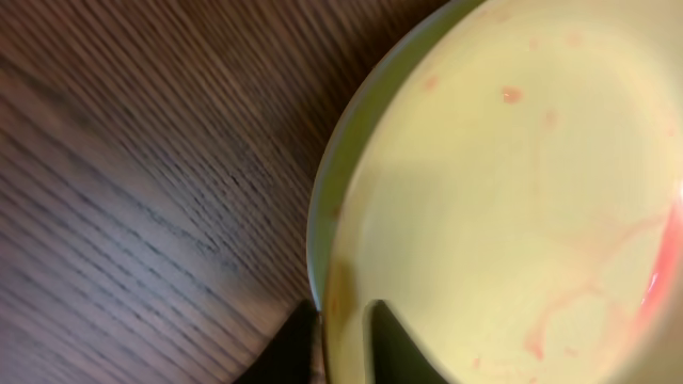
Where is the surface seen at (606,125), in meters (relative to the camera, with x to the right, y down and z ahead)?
(0.105, -0.027, 0.138)

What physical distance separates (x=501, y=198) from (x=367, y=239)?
5.8 cm

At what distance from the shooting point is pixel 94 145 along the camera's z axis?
0.121 metres

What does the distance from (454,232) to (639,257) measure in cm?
9.8

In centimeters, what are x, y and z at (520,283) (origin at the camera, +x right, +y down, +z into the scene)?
(7.8, 4.0, 15.2)

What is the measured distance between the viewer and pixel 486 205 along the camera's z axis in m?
0.138

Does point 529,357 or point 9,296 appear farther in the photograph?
point 529,357

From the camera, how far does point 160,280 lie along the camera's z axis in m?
0.139

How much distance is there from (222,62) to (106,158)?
54mm

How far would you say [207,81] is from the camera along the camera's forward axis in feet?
0.395

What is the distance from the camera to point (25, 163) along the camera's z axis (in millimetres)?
119

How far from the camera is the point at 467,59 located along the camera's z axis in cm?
11.8

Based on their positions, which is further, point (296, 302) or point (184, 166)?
point (296, 302)

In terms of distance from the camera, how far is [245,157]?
0.130 metres

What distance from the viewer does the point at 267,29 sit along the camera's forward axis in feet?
0.389

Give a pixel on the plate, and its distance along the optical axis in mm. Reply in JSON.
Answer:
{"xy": [512, 192], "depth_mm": 139}

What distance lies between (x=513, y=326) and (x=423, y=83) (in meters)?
0.116

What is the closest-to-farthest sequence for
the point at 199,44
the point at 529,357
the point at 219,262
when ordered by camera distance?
the point at 199,44 → the point at 219,262 → the point at 529,357
